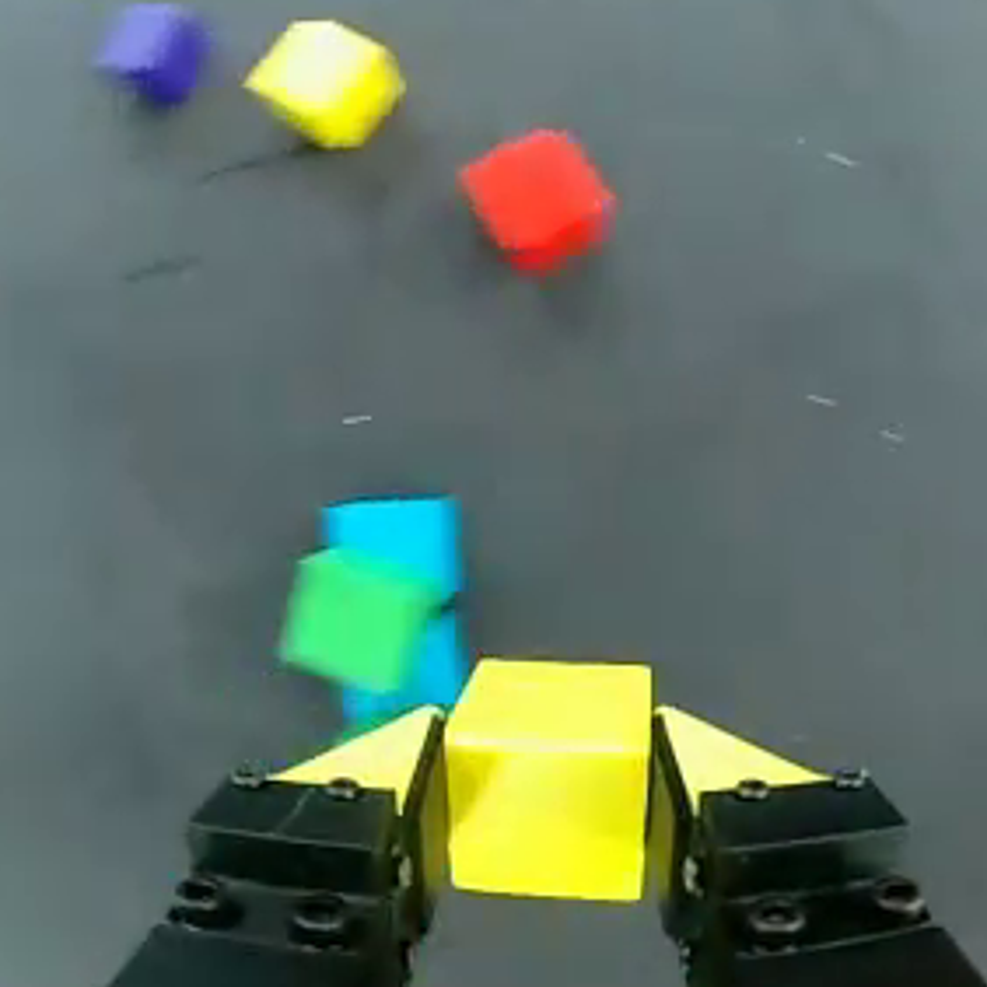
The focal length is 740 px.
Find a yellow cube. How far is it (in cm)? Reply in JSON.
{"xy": [327, 75], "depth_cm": 21.6}
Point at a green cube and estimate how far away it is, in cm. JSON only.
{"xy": [358, 614], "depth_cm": 18.0}
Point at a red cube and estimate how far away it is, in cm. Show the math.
Pixel: (537, 194)
Opposite edges: (483, 227), (593, 172)
Size in the image = √((593 − 483)² + (227 − 172)²) = 123 px
True size ≈ 3.7 cm
Depth = focal length × true size ÷ size in the image = 740 × 3.7 ÷ 123 = 22.3 cm
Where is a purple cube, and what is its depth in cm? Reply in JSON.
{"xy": [155, 40], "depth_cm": 22.1}
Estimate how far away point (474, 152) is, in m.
0.244
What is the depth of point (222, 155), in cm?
24.9
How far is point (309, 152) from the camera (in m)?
0.247
